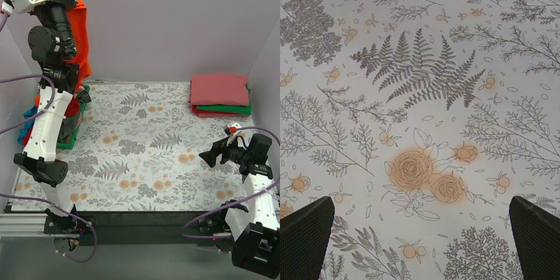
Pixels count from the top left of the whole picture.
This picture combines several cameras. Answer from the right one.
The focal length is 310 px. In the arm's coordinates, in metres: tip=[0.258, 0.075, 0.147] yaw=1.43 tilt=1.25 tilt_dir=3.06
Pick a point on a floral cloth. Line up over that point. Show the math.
Floral cloth: at (423, 169)
Going straight down, the gripper lands at: (447, 240)
Gap right in the image ≈ -0.022 m
Gap up in the image ≈ 0.068 m
Image right, in the arm's axes = (cos(yaw), sin(yaw)) = (cos(1.43), sin(1.43)) = (0.140, 0.990)
Image up, in the arm's axes = (-sin(yaw), cos(yaw)) = (-0.990, 0.140)
Move = gap right * image right + gap up * image up = -0.022 * (0.140, 0.990) + 0.068 * (-0.990, 0.140) = (-0.070, -0.012) m
New position = tip + move = (0.258, 0.075) + (-0.070, -0.012) = (0.188, 0.063) m
Length of the move = sqrt((-0.070)^2 + (-0.012)^2) = 0.071 m
Already lined up (within 0.02 m)? 0.071 >= 0.02, so no
